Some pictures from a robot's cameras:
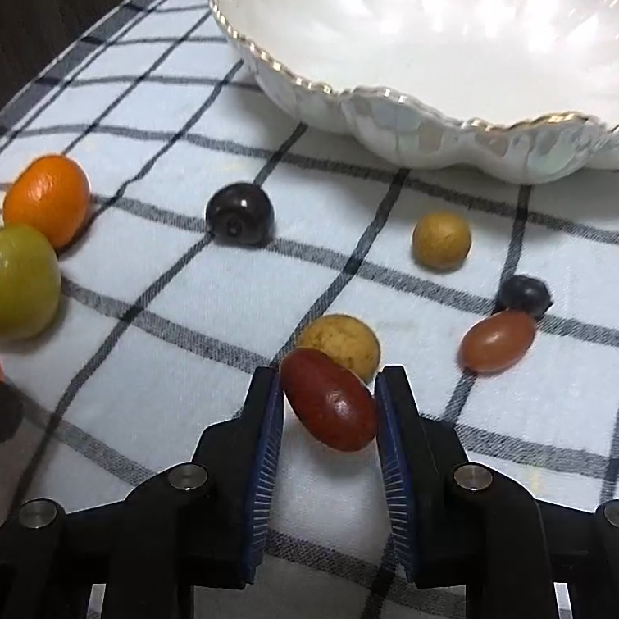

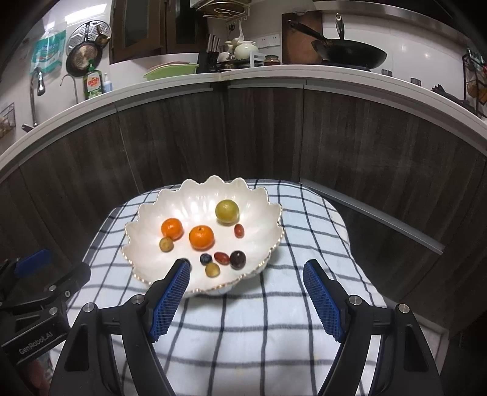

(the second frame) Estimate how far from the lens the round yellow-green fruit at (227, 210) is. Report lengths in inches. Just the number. 14.2
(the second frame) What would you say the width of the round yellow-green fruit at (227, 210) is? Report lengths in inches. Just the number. 1.9
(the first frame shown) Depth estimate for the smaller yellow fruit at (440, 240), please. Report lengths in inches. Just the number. 7.4
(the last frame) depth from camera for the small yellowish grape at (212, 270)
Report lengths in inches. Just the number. 10.9
